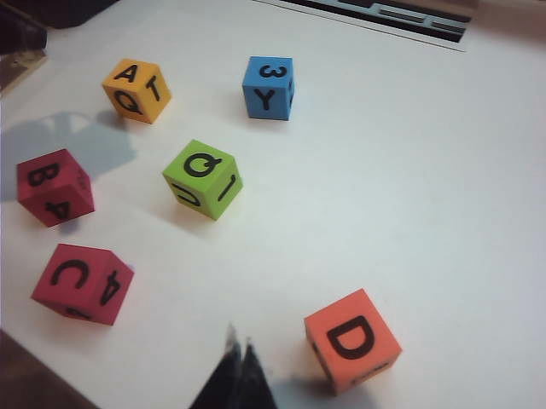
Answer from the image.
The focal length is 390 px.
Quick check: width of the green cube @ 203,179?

2.8 in

